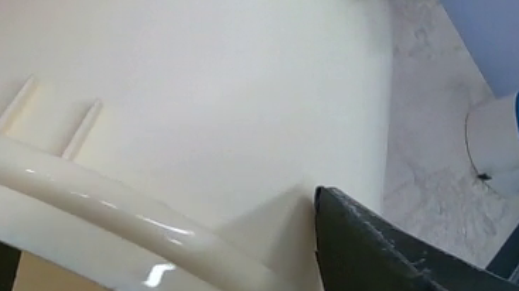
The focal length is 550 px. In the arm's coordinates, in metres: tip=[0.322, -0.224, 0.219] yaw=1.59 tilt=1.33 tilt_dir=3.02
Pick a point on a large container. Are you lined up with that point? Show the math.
Large container: pixel (125, 91)
Going straight down, the gripper lands at: (168, 197)
Gap right in the image ≈ -0.023 m
Gap up in the image ≈ 0.017 m
Image right, in the arm's axes = (cos(yaw), sin(yaw)) = (cos(1.59), sin(1.59)) = (-0.019, 1.000)
Image up, in the arm's axes = (-sin(yaw), cos(yaw)) = (-1.000, -0.019)
Move = gap right × image right + gap up × image up = -0.023 × (-0.019, 1.000) + 0.017 × (-1.000, -0.019) = (-0.017, -0.023) m
New position = tip + move = (0.322, -0.224) + (-0.017, -0.023) = (0.305, -0.247) m
Length of the move = √((-0.017)² + (-0.023)²) = 0.029 m
Lined up (within 0.02 m)? 0.029 ≥ 0.02, so no
